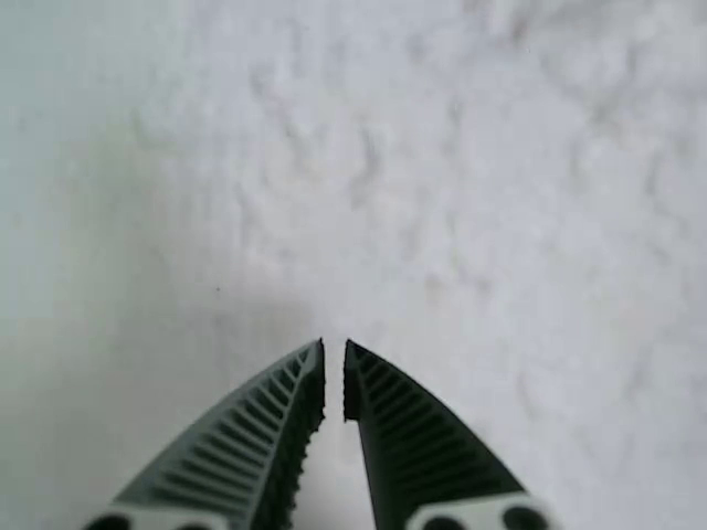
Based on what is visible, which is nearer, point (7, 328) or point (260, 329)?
point (260, 329)

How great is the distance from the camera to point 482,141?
0.547 feet

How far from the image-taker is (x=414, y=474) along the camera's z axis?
87 mm

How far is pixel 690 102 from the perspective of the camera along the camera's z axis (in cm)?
15.5

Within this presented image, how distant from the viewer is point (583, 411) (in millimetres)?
152

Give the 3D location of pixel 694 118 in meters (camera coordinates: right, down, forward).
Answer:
(0.105, -0.045, 0.154)

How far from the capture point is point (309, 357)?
0.398 ft

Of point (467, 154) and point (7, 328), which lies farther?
point (7, 328)

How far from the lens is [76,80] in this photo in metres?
0.20

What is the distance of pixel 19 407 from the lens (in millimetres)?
192

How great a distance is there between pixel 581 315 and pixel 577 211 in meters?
0.03

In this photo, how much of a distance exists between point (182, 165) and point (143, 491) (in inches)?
5.29

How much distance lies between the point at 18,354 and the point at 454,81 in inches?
7.60

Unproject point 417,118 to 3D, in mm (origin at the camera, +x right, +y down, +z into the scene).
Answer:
(22, -50, 172)

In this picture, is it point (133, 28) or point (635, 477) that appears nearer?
point (635, 477)

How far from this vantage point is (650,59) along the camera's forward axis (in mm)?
159

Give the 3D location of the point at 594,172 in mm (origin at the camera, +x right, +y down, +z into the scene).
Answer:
(76, -29, 158)

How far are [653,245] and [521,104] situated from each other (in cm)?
6.1

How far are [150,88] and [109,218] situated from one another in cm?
5.3

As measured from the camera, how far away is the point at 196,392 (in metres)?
0.18
